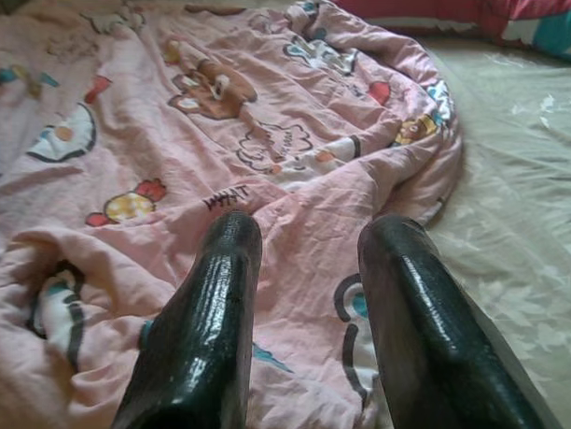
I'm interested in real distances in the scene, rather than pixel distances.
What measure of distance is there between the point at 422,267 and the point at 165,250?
367 millimetres

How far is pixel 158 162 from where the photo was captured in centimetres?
56.7

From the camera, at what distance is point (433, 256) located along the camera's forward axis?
7.6cm

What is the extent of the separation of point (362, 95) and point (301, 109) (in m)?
0.139

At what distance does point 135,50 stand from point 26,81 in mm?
228

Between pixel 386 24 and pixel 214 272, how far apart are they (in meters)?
1.072

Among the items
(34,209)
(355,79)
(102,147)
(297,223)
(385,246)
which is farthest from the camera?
(355,79)

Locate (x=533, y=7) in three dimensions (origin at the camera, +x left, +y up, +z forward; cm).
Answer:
(-56.0, 46.7, 85.0)

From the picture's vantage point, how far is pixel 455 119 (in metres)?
0.653

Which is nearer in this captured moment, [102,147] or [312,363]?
[312,363]

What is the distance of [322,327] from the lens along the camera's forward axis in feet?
1.200

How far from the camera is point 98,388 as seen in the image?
24.8 centimetres

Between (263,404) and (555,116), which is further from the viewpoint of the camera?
(555,116)

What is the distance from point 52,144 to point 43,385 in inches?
16.90

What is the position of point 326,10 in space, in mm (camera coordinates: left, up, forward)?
(-99, 502, 925)

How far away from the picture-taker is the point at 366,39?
34.11 inches

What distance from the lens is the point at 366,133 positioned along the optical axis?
59.7cm

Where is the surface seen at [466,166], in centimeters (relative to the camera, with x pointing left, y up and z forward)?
(-29.8, 7.8, 61.8)

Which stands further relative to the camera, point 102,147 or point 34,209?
point 102,147

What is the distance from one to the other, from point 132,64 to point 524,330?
2.648 feet

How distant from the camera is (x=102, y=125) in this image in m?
0.636

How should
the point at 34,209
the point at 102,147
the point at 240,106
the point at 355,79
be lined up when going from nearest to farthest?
the point at 34,209 → the point at 102,147 → the point at 240,106 → the point at 355,79

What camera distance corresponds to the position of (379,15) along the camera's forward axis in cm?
96.5
